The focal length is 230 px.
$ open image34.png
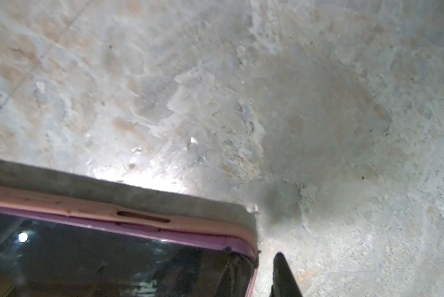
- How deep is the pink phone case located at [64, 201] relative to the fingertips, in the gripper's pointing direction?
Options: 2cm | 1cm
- 1cm
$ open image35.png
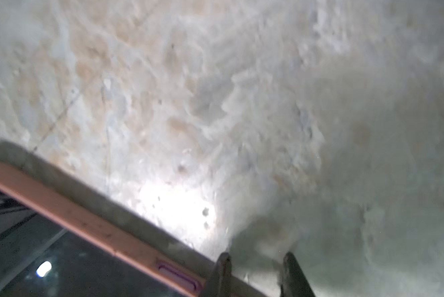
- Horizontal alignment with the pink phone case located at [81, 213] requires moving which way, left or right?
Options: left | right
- left
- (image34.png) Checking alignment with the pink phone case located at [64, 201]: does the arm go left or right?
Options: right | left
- left
